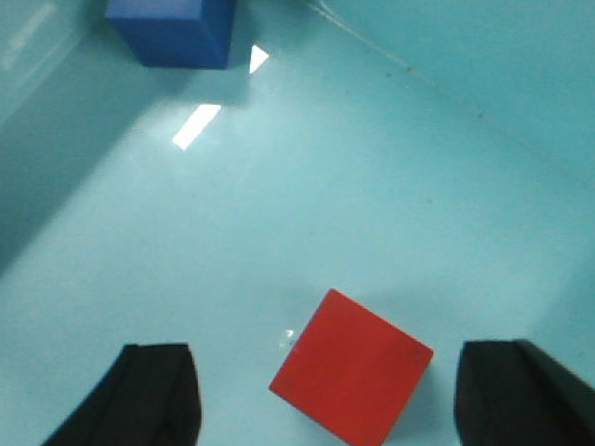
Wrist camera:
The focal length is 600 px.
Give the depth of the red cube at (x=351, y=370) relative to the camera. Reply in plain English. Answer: 17.0cm or so.
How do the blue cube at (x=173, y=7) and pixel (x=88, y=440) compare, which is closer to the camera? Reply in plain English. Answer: Looks like pixel (x=88, y=440).
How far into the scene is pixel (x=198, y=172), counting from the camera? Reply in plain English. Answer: Its depth is about 23.5cm.
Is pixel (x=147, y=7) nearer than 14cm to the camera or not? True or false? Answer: False.
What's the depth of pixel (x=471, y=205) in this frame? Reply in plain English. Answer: 22.1cm from the camera.
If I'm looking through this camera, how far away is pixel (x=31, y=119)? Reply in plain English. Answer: 24.3cm, roughly.
